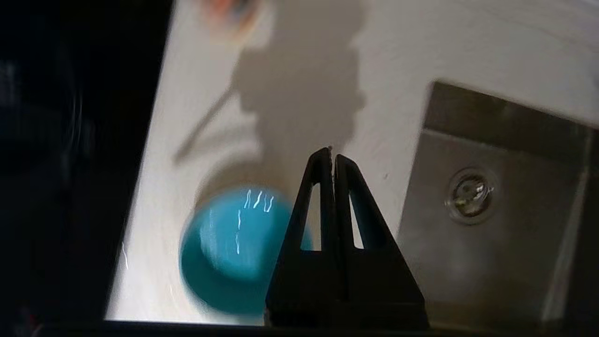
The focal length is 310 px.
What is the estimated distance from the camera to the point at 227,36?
29.3 centimetres

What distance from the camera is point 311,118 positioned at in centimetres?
31.3

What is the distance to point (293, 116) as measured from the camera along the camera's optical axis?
12.20 inches

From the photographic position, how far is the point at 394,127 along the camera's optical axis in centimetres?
32.9

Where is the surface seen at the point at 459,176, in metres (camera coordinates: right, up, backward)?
(0.318, -0.005, -0.602)

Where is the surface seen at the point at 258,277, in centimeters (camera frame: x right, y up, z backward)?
(-4.1, -10.2, -29.9)

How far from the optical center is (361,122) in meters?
0.322

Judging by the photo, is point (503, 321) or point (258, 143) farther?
point (503, 321)

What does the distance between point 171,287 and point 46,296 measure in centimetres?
11.5

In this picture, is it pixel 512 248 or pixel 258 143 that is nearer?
pixel 258 143

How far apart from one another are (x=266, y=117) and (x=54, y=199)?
21.7 centimetres

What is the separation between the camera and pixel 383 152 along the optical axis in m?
0.329

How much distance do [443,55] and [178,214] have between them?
33.3cm

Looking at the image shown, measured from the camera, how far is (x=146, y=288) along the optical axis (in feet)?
1.019

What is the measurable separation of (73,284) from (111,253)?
0.152 feet

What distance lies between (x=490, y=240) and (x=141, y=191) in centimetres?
63.4

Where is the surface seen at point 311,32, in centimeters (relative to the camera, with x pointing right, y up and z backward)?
(1.2, 14.3, -30.4)

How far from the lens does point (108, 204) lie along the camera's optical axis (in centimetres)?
29.6

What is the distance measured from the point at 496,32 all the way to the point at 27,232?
0.536 metres

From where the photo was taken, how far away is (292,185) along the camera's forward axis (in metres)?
0.320
